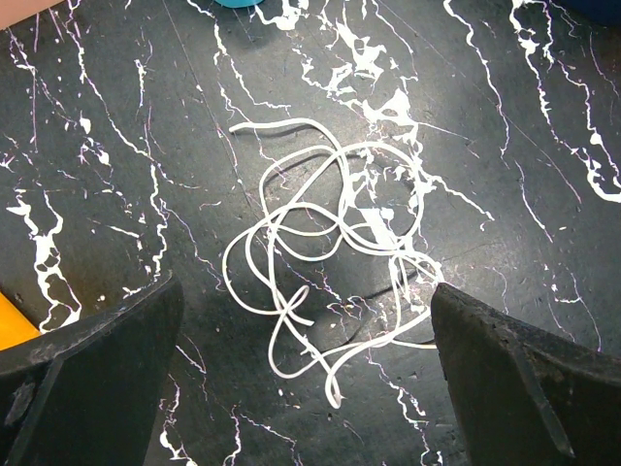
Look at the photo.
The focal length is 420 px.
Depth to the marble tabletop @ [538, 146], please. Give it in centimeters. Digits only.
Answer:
25.1
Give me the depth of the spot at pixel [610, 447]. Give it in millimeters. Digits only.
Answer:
60
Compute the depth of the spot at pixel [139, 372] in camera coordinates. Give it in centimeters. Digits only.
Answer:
11.1
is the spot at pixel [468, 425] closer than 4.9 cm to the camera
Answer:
No
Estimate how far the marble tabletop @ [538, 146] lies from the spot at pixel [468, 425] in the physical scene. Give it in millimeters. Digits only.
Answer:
197
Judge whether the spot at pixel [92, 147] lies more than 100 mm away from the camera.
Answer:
Yes
